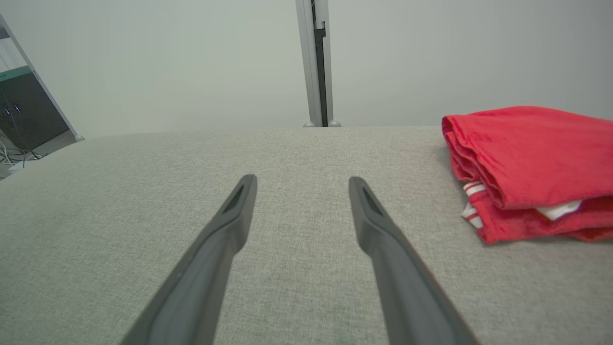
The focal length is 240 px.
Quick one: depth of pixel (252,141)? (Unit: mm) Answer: Roughly 388 mm from the viewpoint.
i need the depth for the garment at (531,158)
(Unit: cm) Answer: I'd say 18.6 cm.
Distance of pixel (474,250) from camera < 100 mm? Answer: no
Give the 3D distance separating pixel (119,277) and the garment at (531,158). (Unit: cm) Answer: The distance is about 35.5 cm.
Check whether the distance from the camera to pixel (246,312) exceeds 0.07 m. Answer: yes
